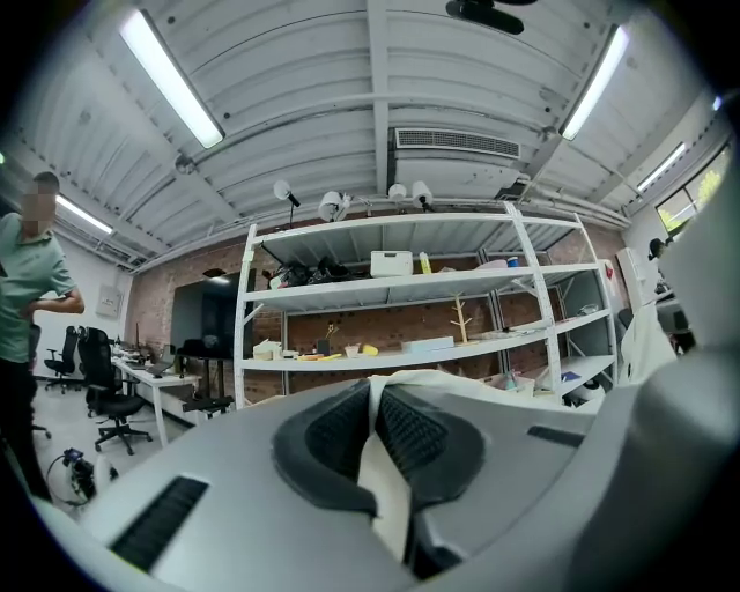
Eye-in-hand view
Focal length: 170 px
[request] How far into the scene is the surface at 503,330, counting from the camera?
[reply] I'd estimate 102.4 centimetres.
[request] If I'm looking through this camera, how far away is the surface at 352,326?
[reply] I'd say 152.0 centimetres.
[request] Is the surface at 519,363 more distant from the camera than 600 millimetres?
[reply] Yes.
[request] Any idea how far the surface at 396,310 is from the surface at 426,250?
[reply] roughly 60.4 centimetres
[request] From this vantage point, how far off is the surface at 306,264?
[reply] I'd say 155.2 centimetres.
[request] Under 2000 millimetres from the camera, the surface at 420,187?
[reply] Yes.
